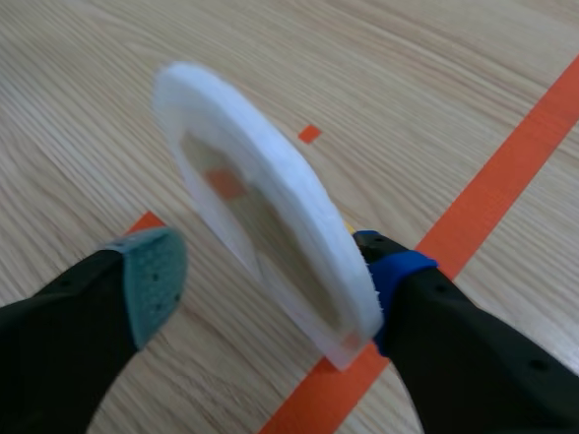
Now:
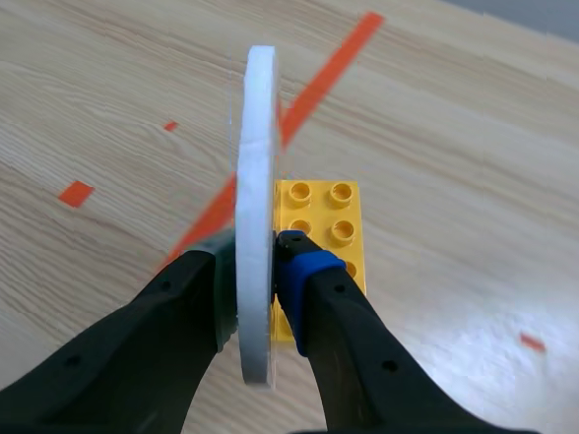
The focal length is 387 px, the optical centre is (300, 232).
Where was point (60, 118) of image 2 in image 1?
[145, 97]
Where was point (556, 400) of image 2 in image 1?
out of view
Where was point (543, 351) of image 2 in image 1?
out of view
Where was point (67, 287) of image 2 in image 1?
[105, 418]
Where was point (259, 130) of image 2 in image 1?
moved
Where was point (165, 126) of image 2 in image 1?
[301, 132]
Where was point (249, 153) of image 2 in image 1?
moved
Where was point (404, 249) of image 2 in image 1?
out of view
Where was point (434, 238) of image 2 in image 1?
out of view
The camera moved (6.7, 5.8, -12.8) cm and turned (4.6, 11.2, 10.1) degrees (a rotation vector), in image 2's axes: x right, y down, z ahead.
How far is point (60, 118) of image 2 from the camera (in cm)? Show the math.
Match in image 1: (145, 97)
Lens distortion: small
Corrected for the turn = (145, 97) rotated by (-4.6, -11.2, -10.1) degrees = (32, 157)
Disparity in y = 157 − 118 = 39 px
Pixels from centre = 157 − 232 = -75 px
Depth = (focal length × move down − pixels from centre × move ahead) ÷ disparity = (387 × 5.8 − (-75) × (-12.8)) ÷ 39 = (2244.6 − 960) ÷ 39 = 1284.6 ÷ 39 = 32.9 cm
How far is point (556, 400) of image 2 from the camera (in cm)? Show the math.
Match in image 1: out of view, so can't triangulate
Estimated depth ≈ 22.2 cm
